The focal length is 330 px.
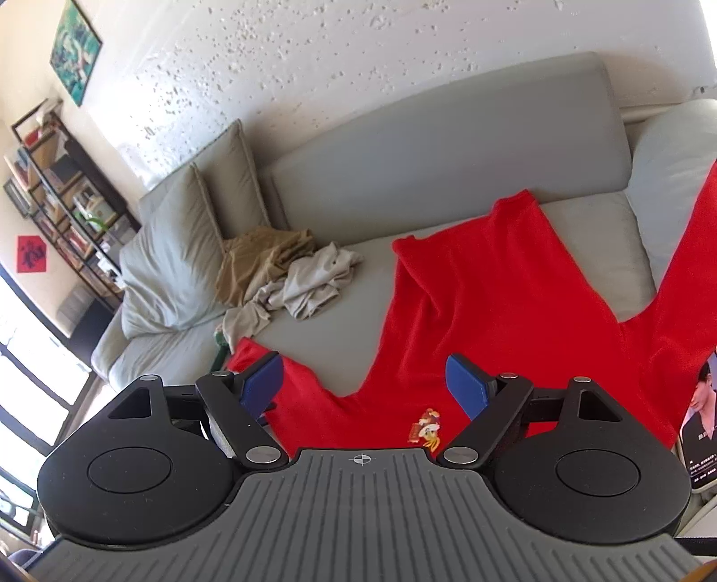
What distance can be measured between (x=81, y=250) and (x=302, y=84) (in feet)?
6.390

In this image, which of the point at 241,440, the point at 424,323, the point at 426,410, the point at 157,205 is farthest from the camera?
the point at 157,205

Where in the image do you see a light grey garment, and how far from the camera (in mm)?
[313, 281], 686 mm

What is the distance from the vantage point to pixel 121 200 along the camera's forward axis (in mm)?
1436

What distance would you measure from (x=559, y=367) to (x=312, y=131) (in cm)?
81.1

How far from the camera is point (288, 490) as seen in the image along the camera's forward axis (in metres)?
0.048

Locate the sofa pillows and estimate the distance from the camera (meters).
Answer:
(179, 250), 0.891 meters

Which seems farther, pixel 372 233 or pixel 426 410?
pixel 372 233

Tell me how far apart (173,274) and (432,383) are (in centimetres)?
89.5

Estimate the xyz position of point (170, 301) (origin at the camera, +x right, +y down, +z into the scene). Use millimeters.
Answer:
(-659, 47, 995)

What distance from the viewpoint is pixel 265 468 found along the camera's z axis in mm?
55

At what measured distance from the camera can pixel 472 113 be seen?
0.556m

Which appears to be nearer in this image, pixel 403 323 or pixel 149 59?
pixel 403 323

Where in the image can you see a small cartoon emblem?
[426,432]

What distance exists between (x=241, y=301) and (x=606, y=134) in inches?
34.92

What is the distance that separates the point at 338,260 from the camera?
0.697 m

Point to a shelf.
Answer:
(58,178)

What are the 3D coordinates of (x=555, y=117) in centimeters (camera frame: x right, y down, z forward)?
(33.8, -30.3, 47.6)

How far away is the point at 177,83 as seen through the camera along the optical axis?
0.812 meters

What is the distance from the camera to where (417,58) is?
1.962 ft

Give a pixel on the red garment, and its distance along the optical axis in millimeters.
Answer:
(484, 305), 471 millimeters

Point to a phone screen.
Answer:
(704, 425)

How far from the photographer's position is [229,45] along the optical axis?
678mm
